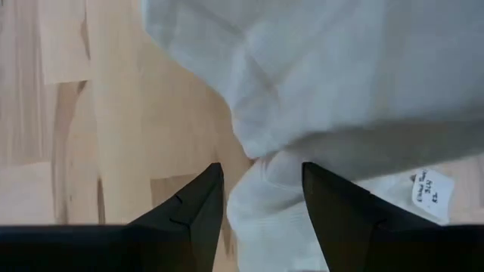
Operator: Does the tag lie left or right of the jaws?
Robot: Right.
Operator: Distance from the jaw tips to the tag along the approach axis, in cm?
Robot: 11.8 cm.
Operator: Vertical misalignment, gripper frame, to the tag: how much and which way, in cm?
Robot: Down 8.4 cm.
